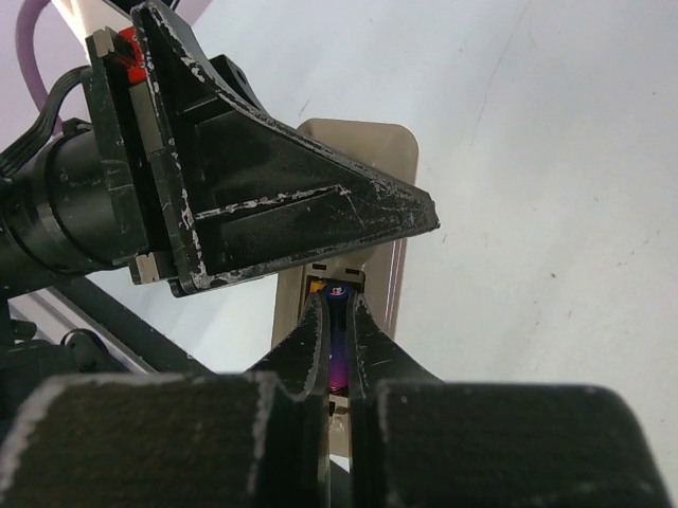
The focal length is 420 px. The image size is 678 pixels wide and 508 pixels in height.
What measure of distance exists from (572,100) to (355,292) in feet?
1.328

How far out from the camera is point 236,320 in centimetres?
44.3

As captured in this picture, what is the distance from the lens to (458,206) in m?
0.421

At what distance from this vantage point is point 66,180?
0.519 ft

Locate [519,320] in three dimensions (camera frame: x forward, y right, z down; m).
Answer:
(0.375, 0.160, 0.058)

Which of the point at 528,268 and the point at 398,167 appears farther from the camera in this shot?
the point at 528,268

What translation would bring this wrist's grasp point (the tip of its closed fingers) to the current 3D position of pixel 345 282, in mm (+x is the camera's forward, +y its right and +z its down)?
(7, 2, -7)

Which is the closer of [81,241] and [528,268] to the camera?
[81,241]

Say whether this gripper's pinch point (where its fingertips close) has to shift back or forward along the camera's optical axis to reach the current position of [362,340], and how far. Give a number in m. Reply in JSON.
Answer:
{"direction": "back", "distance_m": 0.050}

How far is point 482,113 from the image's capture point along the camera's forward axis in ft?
1.463

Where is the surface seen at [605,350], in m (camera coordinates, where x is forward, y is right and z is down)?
(0.352, 0.225, 0.081)

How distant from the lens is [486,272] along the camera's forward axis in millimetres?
395

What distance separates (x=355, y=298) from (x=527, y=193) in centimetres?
33.4

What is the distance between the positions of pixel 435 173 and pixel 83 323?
0.442 meters

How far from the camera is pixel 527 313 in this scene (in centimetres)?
37.5

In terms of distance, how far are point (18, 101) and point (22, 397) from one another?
385mm

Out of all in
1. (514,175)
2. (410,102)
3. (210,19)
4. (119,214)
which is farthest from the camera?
(210,19)

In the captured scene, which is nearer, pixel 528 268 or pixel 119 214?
pixel 119 214

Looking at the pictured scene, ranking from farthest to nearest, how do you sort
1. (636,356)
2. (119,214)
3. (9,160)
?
(636,356), (9,160), (119,214)

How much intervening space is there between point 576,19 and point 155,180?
50.7 cm

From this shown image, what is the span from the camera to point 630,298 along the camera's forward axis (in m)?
0.359

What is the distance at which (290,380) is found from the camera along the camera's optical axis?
0.250 ft

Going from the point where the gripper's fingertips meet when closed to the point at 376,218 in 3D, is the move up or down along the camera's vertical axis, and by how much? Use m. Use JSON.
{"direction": "up", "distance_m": 0.030}

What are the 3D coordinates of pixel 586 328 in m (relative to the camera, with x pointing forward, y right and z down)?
(0.360, 0.213, 0.063)

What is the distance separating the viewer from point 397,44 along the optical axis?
0.501 metres

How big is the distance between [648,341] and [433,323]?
0.588 ft

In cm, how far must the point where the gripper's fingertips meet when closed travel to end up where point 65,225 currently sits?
11.3
